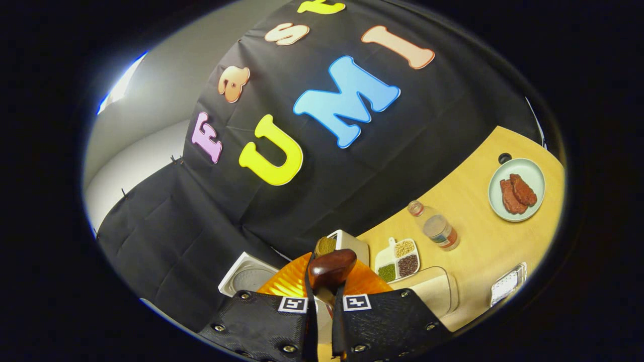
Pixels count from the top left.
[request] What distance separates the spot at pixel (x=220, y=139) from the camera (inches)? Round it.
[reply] Somewhere near 29 in.
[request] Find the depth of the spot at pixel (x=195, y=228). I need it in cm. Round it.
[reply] It's roughly 80 cm from the lens.
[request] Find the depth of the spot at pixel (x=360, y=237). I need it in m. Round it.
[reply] I'd say 0.72 m.
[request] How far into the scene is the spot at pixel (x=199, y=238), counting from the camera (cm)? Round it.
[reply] The camera is 81 cm from the spot at pixel (x=199, y=238).
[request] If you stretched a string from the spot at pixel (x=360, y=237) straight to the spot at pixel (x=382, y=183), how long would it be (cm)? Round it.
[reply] It comes to 30 cm.
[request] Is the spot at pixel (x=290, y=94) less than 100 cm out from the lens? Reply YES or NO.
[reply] YES.
